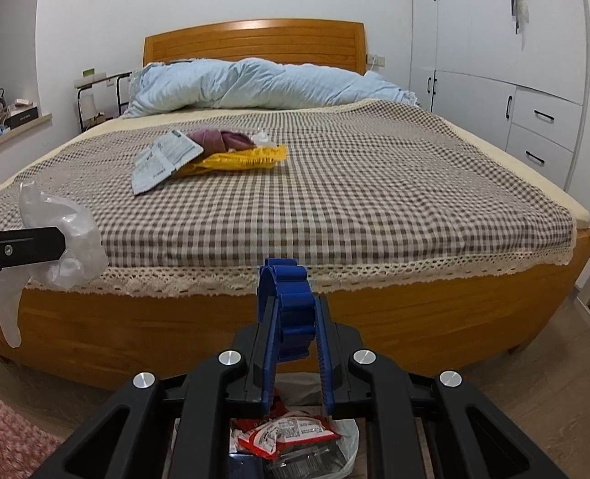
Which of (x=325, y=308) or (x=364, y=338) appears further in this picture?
(x=364, y=338)

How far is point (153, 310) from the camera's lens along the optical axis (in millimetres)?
318

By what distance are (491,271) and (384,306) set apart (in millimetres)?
166

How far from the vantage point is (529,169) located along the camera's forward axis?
0.553 m

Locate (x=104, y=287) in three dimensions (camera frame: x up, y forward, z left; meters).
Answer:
(-0.062, 0.290, 0.238)

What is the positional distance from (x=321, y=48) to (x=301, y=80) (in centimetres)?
116.0

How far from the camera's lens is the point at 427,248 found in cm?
30.3

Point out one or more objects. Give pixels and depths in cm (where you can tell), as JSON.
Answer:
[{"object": "blue notched cap", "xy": [286, 282], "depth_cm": 12.7}, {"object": "red wrapper", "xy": [286, 432], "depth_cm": 35.4}, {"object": "clear bag", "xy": [348, 455]}]

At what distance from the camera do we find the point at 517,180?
1.348ft

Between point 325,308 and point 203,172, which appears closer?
point 325,308

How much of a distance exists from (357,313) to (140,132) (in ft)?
2.940

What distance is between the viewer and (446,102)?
155.2 cm

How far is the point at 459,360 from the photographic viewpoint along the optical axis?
0.498 metres

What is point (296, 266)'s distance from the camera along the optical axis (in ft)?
0.437

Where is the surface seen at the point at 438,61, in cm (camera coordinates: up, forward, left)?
(127.5, 152.2, -102.9)

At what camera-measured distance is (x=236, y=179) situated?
0.420 meters

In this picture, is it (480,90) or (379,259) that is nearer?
(379,259)

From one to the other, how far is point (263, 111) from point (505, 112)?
3.949 feet
